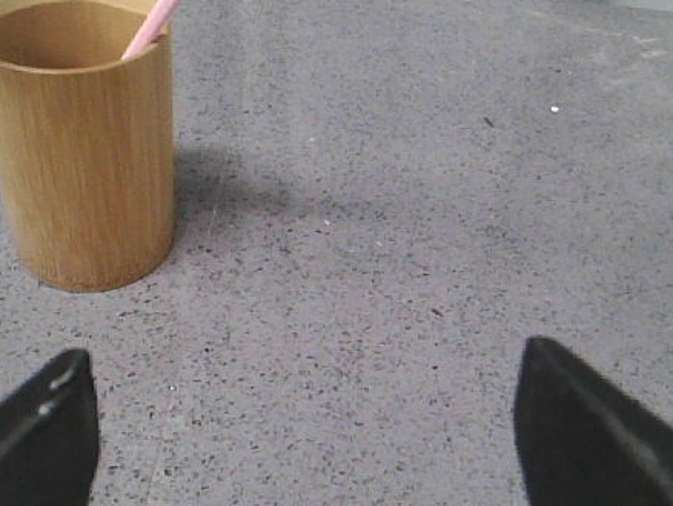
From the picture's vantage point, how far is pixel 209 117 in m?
0.473

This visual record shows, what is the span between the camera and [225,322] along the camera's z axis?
1.203ft

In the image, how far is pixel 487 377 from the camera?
1.202 feet

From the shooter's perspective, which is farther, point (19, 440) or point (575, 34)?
point (575, 34)

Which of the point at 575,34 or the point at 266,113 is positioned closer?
the point at 266,113

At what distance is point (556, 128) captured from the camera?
0.513 m

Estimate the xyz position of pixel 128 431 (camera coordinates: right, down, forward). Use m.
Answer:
(-0.087, 0.074, 0.322)

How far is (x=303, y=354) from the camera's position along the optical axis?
360 millimetres

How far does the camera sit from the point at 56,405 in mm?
94

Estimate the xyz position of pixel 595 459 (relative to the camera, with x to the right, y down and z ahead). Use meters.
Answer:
(0.030, 0.023, 0.091)

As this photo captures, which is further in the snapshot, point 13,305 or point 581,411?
point 13,305

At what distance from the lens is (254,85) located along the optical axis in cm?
50.4

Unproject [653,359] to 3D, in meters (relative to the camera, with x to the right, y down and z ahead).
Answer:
(0.156, 0.051, 0.387)

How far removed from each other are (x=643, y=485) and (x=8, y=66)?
0.861 ft

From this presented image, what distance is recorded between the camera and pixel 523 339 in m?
0.385

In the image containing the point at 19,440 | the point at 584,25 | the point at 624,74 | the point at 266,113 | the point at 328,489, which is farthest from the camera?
the point at 584,25

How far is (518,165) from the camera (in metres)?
0.480

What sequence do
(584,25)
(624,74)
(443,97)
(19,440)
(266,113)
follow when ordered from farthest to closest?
(584,25)
(624,74)
(443,97)
(266,113)
(19,440)

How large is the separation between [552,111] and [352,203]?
0.181 metres

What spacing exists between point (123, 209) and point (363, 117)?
0.685ft

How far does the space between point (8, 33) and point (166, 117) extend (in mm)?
76

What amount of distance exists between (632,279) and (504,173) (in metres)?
0.098

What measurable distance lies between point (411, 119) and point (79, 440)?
42.2 cm
